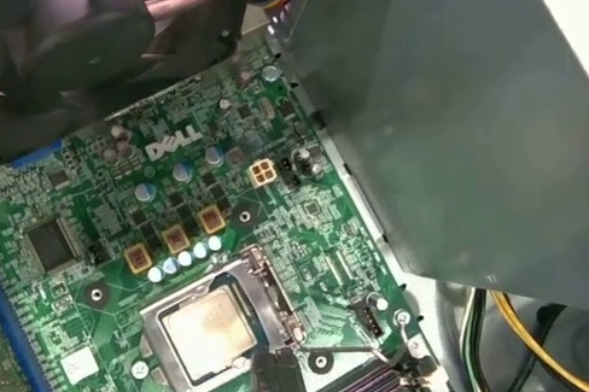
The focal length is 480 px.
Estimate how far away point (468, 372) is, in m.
0.222
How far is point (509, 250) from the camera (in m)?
0.145
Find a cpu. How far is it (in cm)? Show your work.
Location: (210, 333)
Edge pixels: (175, 351), (244, 316)
Size in pixels = sqrt((244 - 175)^2 + (351 - 316)^2) = 77 px
True size ≈ 3.4 cm
Depth = focal length * true size / size in pixels = 480 * 3.4 / 77 = 21.2 cm
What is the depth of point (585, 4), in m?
0.095
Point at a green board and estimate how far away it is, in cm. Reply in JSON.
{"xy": [89, 227], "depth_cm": 21.8}
